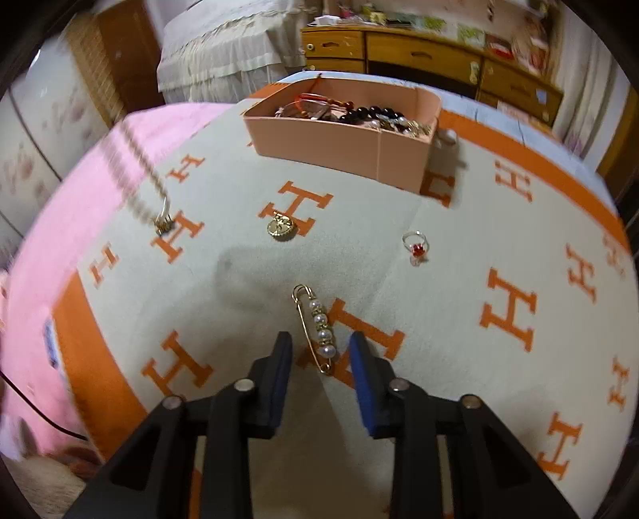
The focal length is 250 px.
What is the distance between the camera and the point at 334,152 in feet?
0.597

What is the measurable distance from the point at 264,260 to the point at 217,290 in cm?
3.9

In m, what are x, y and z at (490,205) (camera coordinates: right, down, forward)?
(0.143, -0.059, 0.163)

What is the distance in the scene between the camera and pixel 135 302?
0.523 feet

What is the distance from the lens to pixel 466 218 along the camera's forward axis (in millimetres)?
159

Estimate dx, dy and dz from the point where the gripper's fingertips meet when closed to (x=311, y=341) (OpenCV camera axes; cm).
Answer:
(-0.6, 0.1, 0.3)

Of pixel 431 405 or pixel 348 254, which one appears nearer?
pixel 431 405

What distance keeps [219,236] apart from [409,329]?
151 mm

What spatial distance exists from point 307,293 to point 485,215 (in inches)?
6.00

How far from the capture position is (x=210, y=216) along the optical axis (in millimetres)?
190

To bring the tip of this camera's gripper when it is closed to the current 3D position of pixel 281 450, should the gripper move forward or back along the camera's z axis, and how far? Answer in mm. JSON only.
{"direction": "back", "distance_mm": 25}

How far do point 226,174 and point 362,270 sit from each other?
0.556 ft

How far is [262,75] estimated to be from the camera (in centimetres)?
96.3

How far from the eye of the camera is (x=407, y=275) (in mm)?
144

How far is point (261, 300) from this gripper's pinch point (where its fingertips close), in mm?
47

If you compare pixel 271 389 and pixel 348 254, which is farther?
pixel 348 254

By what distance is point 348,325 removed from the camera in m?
0.134

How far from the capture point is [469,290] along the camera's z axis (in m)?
0.134

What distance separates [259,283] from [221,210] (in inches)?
3.33

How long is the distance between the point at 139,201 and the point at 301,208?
0.704 ft

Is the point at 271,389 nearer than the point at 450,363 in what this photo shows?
Yes

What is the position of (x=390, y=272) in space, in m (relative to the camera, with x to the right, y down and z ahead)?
(0.043, -0.001, 0.146)

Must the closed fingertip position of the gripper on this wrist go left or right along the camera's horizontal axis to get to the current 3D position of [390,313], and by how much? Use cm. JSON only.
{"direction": "right", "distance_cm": 3.9}

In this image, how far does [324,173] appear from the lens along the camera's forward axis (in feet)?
0.648

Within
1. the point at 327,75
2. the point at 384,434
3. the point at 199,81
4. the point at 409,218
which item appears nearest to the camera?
the point at 384,434

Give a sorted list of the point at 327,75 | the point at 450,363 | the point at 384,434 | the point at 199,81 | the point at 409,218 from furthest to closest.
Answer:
the point at 199,81
the point at 327,75
the point at 409,218
the point at 450,363
the point at 384,434

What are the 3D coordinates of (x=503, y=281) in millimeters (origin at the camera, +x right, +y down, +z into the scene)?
(125, 4, 132)
